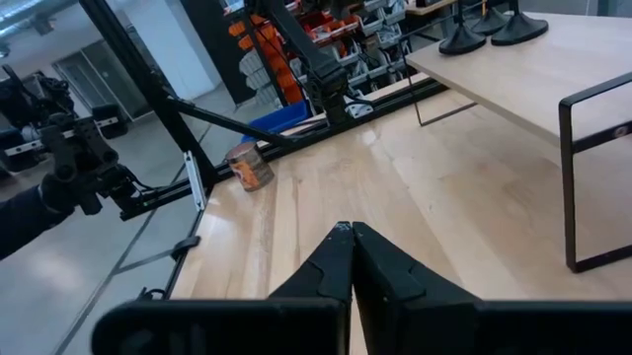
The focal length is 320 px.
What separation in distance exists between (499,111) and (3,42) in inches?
238.97

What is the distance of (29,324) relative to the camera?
7.943 feet

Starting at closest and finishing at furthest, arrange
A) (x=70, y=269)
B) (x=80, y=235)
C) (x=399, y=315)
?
(x=399, y=315), (x=70, y=269), (x=80, y=235)

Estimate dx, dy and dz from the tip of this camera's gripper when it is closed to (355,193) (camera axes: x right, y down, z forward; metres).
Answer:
(0.053, 0.005, 0.445)

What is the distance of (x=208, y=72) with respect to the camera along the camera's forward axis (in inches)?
195.86

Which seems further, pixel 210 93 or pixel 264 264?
pixel 210 93

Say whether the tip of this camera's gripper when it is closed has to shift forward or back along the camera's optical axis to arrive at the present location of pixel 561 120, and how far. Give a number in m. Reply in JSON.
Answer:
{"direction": "forward", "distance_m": 0.124}

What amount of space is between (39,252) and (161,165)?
63.85 inches

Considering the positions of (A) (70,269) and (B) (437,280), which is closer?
(B) (437,280)

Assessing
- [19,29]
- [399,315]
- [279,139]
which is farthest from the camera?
[19,29]

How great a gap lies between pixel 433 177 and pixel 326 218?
0.598 ft

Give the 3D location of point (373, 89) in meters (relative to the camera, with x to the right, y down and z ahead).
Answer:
(0.418, -0.686, 2.397)

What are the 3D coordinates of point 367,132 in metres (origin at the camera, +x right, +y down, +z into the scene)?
(0.114, -0.110, 0.732)

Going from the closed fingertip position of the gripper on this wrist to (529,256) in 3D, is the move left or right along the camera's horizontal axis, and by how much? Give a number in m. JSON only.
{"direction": "right", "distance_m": 0.213}

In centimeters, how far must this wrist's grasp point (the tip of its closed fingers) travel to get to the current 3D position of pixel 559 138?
23.0

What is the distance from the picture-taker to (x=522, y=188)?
413 mm

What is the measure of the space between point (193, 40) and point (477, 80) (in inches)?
207.09

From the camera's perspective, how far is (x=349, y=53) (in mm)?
2354

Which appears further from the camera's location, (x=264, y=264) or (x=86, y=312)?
(x=86, y=312)

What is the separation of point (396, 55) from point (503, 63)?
6.931 ft

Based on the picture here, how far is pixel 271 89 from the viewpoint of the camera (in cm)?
301.2

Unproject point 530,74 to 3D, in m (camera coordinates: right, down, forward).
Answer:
(0.233, -0.117, 0.347)

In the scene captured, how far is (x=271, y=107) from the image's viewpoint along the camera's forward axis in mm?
3472

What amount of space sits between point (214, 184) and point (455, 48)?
0.63 meters

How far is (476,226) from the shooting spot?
1.295 feet

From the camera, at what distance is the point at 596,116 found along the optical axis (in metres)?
0.25

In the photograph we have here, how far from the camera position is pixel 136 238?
9.634 ft
